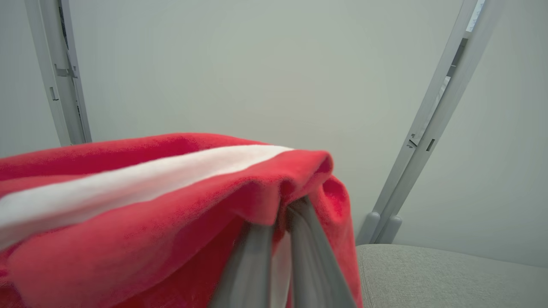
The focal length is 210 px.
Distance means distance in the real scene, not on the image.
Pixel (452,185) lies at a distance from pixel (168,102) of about 0.846 m.
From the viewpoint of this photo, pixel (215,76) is 0.552 m away.
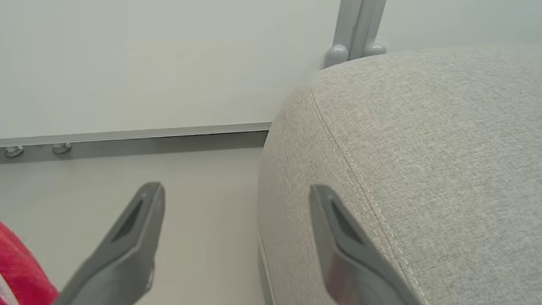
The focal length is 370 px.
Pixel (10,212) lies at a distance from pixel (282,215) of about 0.566 m.
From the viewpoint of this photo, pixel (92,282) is 0.070 m away.
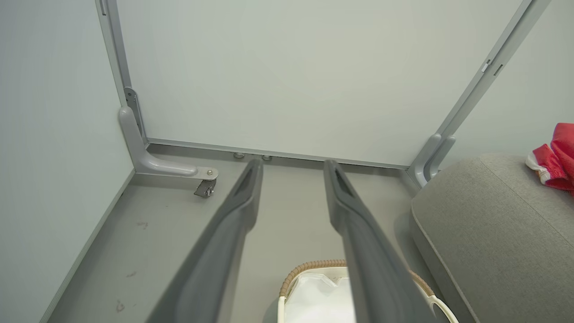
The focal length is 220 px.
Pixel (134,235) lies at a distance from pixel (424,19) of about 0.884 m.
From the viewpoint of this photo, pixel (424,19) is 0.523 m away.
